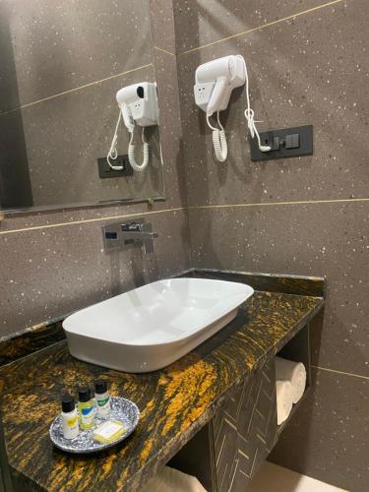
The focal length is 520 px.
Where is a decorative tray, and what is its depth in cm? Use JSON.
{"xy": [87, 436], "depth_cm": 99.5}
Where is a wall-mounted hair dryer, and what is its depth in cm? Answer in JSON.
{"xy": [219, 96], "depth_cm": 162.4}
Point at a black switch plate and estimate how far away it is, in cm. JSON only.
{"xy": [283, 141], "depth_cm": 157.4}
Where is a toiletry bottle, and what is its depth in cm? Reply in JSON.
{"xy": [69, 417], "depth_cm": 99.6}
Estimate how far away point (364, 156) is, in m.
1.46
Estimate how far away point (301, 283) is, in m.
1.61
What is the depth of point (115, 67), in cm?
161.1
